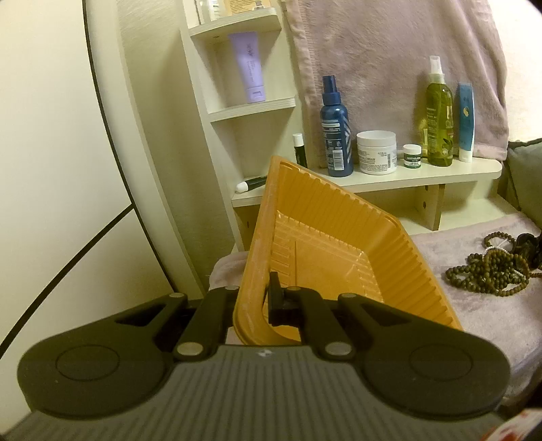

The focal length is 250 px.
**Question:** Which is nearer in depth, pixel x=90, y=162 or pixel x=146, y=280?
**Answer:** pixel x=90, y=162

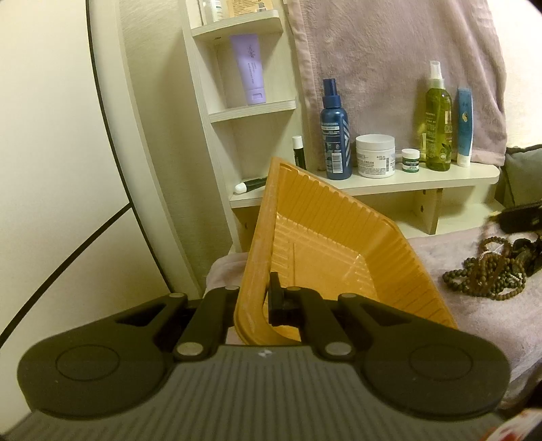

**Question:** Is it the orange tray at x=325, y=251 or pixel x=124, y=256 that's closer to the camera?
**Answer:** the orange tray at x=325, y=251

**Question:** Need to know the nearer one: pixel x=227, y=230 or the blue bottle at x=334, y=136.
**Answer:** the blue bottle at x=334, y=136

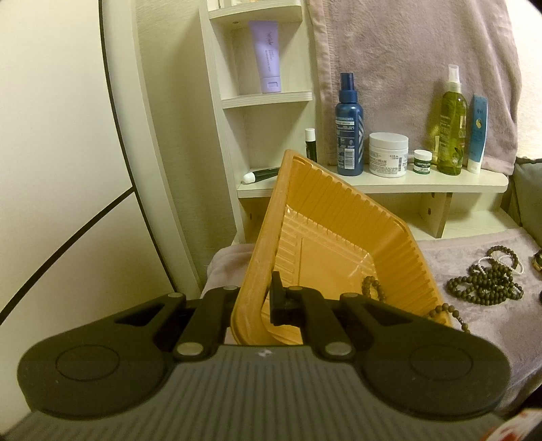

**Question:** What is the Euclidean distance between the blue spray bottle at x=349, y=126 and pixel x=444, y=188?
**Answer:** around 0.172 m

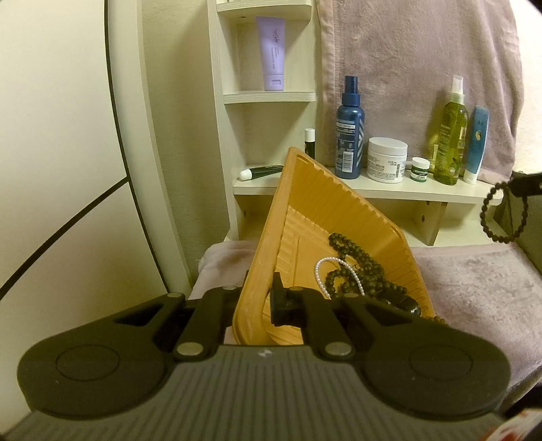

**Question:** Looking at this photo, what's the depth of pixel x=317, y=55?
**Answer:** around 0.327 m

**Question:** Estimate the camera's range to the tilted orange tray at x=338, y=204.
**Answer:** around 0.317 m

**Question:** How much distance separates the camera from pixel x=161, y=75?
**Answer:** around 0.367 m

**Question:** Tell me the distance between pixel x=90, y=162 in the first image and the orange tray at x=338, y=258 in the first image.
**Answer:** around 0.413 m

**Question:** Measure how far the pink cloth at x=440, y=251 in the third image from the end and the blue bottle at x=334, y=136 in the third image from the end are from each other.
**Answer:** around 0.237 m

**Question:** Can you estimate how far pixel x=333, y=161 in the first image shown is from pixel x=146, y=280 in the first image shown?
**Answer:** around 0.416 m

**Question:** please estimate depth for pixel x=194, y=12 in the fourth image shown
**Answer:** around 0.306 m

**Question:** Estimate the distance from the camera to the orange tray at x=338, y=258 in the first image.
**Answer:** around 0.307 m

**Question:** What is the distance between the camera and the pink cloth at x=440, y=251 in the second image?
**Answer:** around 0.313 m

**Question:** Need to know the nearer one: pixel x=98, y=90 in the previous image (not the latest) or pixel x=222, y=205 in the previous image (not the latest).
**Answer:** pixel x=98, y=90 in the previous image (not the latest)

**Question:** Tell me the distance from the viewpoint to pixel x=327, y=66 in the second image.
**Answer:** around 0.333 m

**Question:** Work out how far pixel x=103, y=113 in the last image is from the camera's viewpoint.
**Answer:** around 0.336 m

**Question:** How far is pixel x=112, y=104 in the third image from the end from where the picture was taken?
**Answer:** around 0.365 m

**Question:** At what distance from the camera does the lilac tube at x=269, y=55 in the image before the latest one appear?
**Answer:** around 0.293 m

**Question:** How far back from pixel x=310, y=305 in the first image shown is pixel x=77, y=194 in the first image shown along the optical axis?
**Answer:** around 0.233 m

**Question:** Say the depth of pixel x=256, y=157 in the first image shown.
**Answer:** around 0.433 m

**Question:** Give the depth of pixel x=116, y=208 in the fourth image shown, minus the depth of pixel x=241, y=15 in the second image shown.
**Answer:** 0.149 m

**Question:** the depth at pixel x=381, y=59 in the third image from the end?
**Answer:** around 0.311 m

